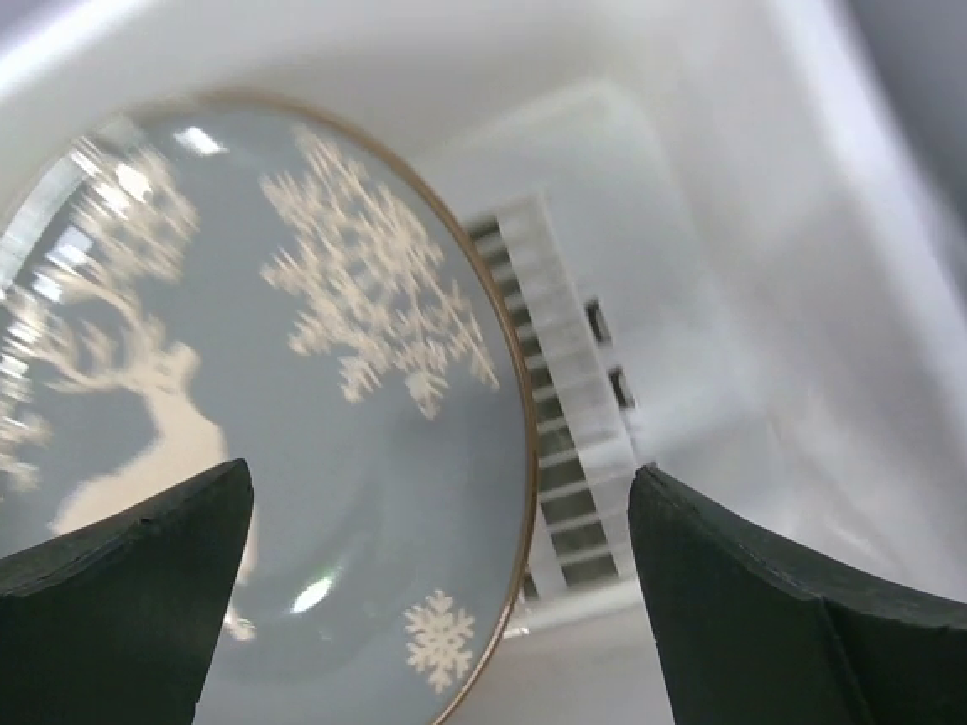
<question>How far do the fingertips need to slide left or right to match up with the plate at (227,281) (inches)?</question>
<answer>2.7 inches left or so.</answer>
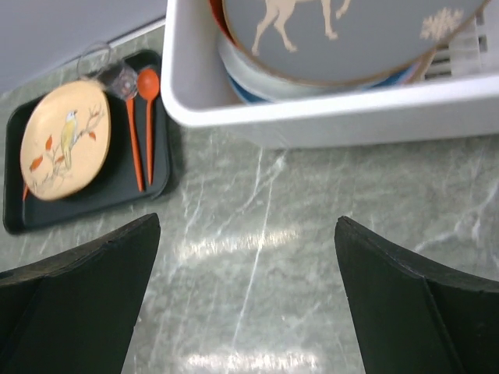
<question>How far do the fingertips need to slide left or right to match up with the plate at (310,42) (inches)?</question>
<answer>1.9 inches right or so.</answer>
